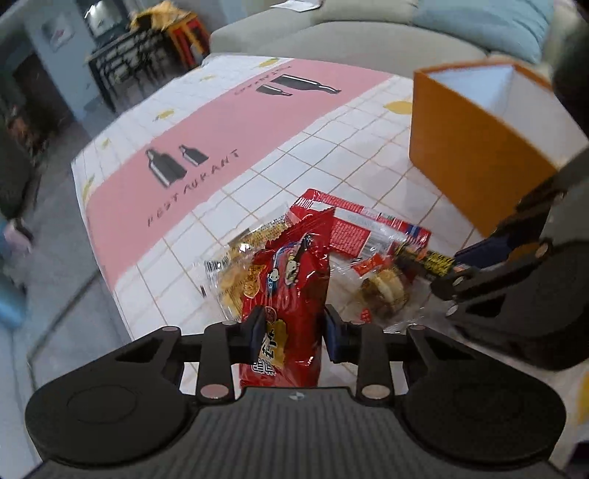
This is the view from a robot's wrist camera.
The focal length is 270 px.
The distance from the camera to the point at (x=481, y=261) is 15.5 centimeters.
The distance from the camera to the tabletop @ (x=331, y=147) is 33.9 centimeters.
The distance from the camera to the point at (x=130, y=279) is 29.1 centimeters.
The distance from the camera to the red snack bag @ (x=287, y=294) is 13.6 centimeters.
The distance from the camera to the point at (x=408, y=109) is 36.3 centimeters.
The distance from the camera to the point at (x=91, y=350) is 70.6 centimeters.
